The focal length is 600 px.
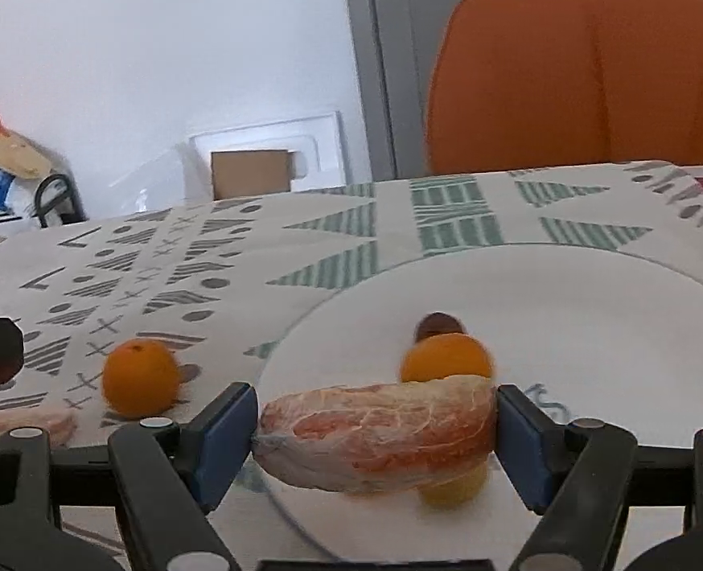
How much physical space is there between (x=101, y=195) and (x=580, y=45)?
5.462 ft

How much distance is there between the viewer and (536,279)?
29.4 cm

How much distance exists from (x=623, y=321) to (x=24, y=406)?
32.4cm

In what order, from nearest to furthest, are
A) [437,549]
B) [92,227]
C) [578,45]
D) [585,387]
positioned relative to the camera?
1. [437,549]
2. [585,387]
3. [92,227]
4. [578,45]

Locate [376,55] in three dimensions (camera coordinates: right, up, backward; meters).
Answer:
(0.068, 0.649, -1.611)

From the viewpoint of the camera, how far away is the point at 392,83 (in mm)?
1645

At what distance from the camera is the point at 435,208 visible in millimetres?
463

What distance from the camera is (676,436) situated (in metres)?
0.206

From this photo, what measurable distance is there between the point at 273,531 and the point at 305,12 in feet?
5.308

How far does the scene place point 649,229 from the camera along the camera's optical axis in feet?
1.230

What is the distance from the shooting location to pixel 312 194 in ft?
1.770

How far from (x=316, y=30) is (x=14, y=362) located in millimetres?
1594

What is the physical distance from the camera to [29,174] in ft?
5.641

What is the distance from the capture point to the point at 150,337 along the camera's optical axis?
1.154ft

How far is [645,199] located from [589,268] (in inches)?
7.18

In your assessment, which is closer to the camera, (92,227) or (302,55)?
(92,227)

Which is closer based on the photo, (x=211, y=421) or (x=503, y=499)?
(x=211, y=421)

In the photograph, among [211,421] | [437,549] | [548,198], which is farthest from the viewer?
[548,198]

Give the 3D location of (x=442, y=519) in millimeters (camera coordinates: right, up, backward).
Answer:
(32, -85, -204)

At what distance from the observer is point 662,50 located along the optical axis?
0.673 m

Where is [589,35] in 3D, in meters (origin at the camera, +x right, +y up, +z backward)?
(0.315, 0.329, -0.703)

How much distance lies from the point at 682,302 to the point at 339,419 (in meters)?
0.196

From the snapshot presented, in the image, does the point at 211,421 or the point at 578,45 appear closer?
the point at 211,421
